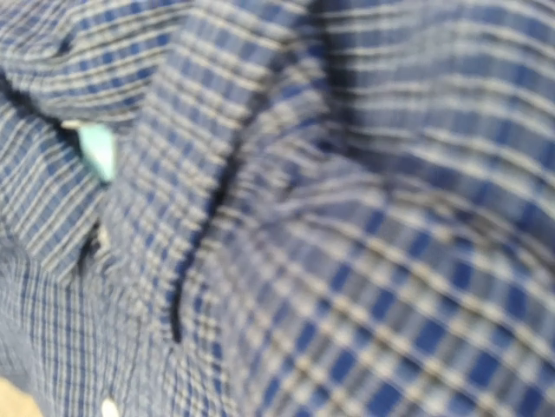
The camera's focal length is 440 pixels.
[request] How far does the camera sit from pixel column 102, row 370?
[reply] 165 mm
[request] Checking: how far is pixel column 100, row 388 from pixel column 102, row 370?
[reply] 9 mm
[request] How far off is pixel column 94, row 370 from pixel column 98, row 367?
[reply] 4 mm
